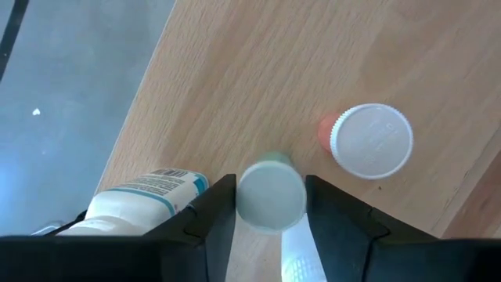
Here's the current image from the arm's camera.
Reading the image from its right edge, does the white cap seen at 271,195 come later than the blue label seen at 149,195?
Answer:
No.
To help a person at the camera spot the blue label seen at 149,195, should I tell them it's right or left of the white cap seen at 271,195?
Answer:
Left.
